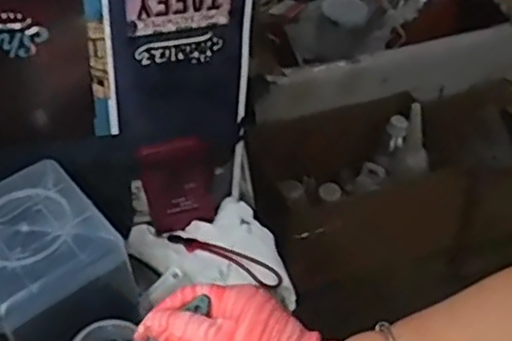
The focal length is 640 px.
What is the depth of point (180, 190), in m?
0.770
